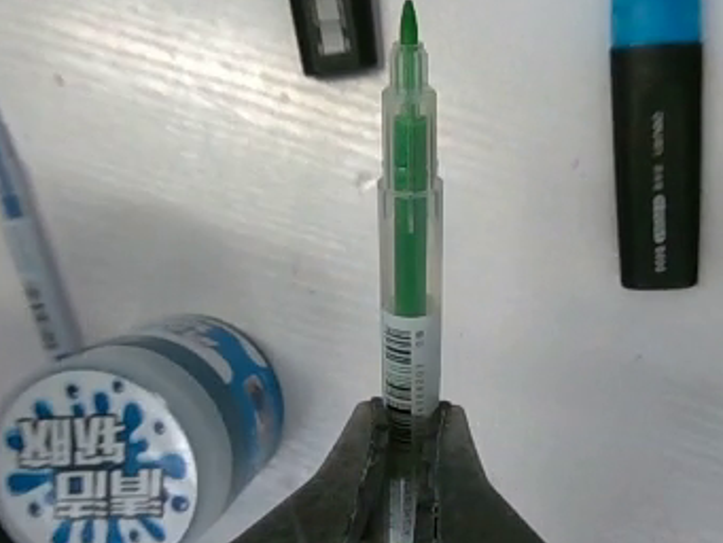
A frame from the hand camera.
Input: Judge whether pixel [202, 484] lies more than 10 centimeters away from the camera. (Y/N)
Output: Y
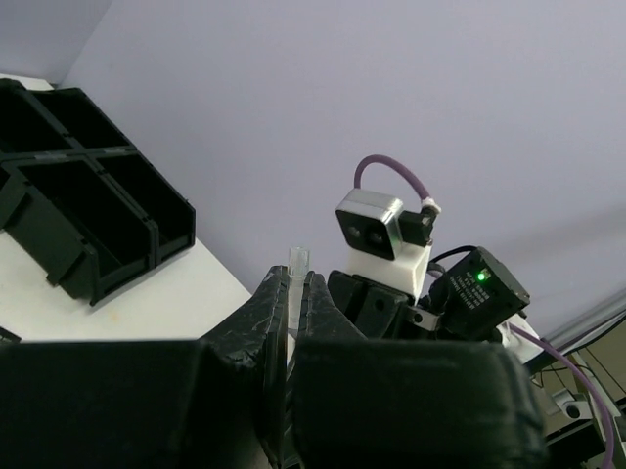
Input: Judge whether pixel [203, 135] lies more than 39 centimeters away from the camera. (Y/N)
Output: Y
